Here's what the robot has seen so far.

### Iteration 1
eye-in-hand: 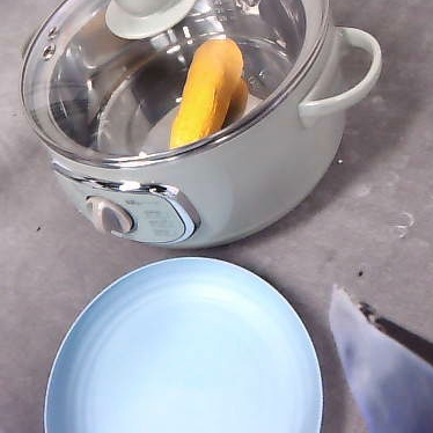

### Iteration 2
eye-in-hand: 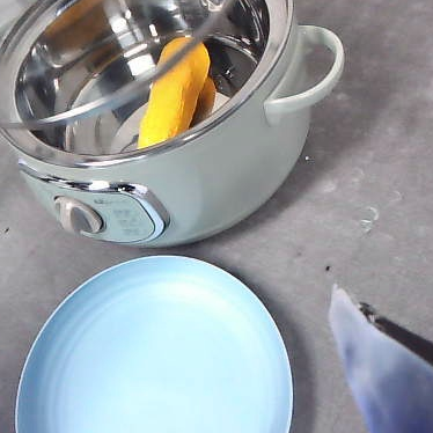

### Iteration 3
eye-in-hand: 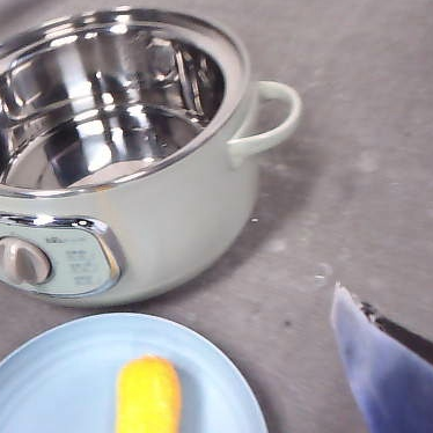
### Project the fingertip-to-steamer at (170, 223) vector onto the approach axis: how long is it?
196 millimeters from the fingertips.

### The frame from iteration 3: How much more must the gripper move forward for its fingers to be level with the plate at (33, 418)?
About 158 millimeters.

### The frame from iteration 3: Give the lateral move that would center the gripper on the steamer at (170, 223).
9 millimeters to the right, roughly.

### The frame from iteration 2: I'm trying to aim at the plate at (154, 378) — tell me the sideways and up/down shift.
Move 2 millimeters to the left and 183 millimeters down to align with the plate at (154, 378).

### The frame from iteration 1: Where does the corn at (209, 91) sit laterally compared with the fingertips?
Looks like 42 millimeters to the right.

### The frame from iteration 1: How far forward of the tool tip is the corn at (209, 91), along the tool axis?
I'd say 308 millimeters.

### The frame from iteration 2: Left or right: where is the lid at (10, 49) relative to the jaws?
left

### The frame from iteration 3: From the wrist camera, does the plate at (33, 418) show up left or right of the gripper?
Left, as far as I can tell.

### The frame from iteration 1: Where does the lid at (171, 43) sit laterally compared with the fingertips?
Approximately 15 millimeters to the right.

